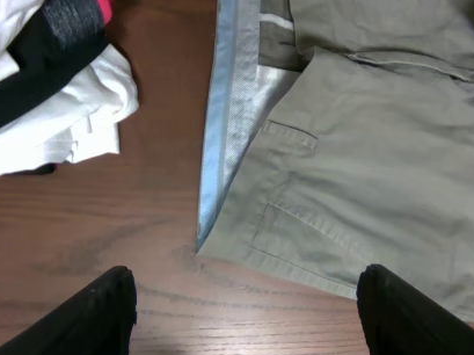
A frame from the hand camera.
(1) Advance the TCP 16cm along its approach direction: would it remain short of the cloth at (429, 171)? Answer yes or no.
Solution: yes
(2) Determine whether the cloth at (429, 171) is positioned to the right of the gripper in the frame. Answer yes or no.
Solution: yes
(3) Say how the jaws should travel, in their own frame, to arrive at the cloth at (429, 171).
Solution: 17.3cm right, 10.2cm down, 24.4cm forward
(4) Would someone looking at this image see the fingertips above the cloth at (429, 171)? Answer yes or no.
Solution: no
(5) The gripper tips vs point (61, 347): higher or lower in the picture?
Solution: higher
